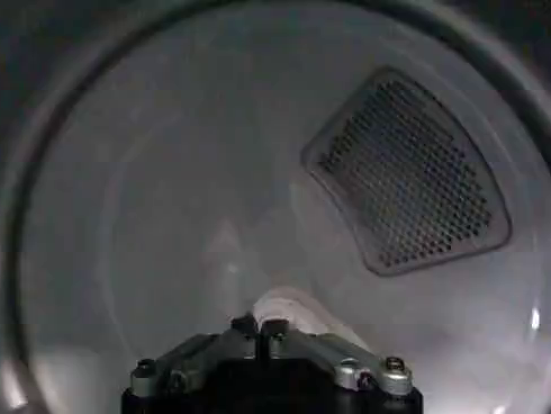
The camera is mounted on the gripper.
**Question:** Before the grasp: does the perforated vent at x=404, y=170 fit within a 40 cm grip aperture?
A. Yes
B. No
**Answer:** A

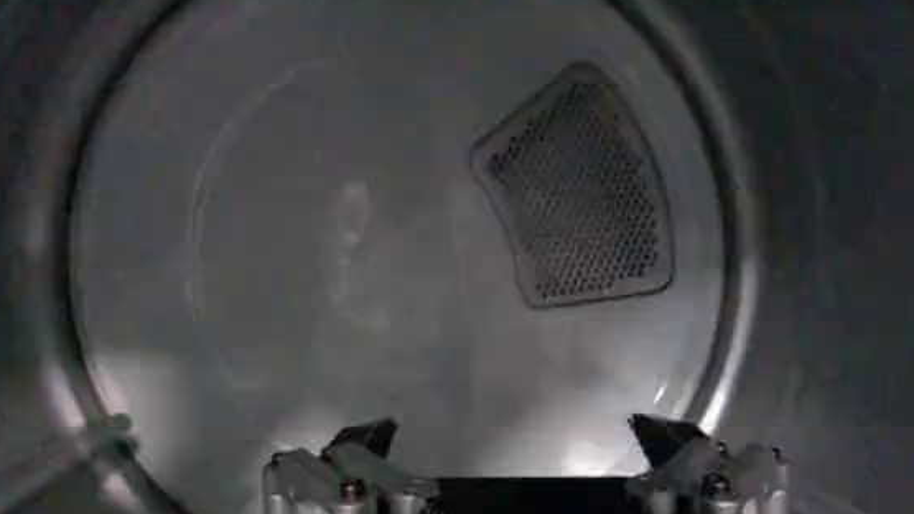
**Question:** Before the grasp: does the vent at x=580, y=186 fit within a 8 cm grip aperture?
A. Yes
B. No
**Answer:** B

